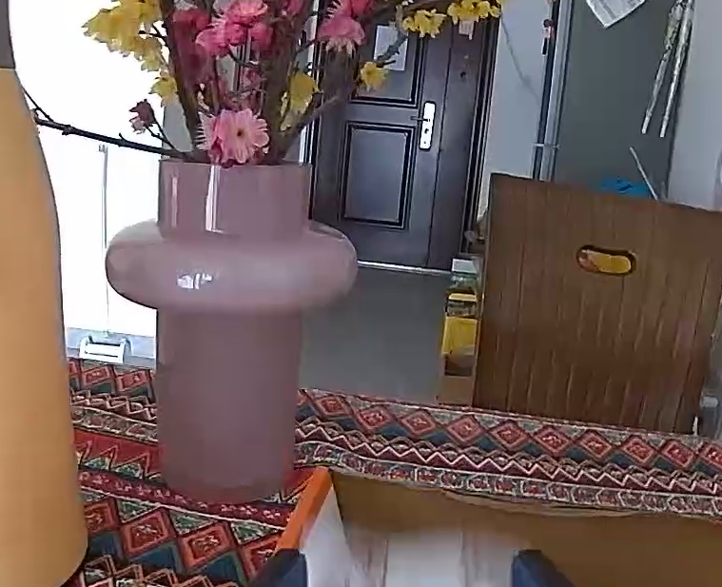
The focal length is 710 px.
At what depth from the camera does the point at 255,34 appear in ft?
0.95

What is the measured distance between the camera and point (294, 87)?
15.10 inches

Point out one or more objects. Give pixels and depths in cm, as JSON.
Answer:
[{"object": "nearby cardboard box", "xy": [611, 518], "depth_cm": 30.2}]

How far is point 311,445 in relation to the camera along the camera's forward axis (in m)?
0.49

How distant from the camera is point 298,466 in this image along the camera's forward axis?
0.46 metres

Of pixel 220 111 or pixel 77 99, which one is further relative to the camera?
pixel 77 99

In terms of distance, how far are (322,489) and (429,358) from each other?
2.76 meters

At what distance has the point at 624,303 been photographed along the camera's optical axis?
1.07 m

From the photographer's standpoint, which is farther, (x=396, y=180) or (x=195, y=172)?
(x=396, y=180)

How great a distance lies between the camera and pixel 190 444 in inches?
16.06

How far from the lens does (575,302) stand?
1.08 meters

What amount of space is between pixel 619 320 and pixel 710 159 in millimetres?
1585

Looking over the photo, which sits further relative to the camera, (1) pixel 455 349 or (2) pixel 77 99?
(2) pixel 77 99

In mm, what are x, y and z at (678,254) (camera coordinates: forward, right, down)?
(1044, 497, -72)

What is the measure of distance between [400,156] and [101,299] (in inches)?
96.35

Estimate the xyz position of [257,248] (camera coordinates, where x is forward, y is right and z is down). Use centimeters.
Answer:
(38.0, -5.6, -2.5)

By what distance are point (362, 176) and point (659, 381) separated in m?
3.75

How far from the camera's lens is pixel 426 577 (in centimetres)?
12.9
